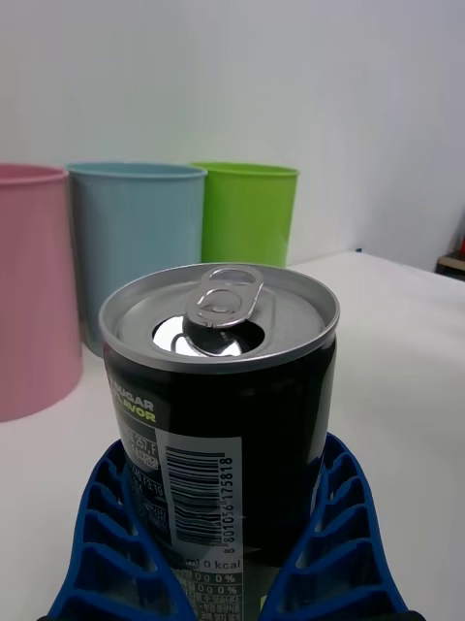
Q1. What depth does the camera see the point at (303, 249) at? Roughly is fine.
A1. roughly 0.87 m

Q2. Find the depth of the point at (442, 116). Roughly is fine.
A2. roughly 1.06 m

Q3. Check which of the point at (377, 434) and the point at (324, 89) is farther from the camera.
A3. the point at (324, 89)

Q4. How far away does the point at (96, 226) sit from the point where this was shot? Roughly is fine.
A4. roughly 0.41 m

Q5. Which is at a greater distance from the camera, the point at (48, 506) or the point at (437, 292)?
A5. the point at (437, 292)

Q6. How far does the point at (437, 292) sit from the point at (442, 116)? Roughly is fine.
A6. roughly 0.61 m

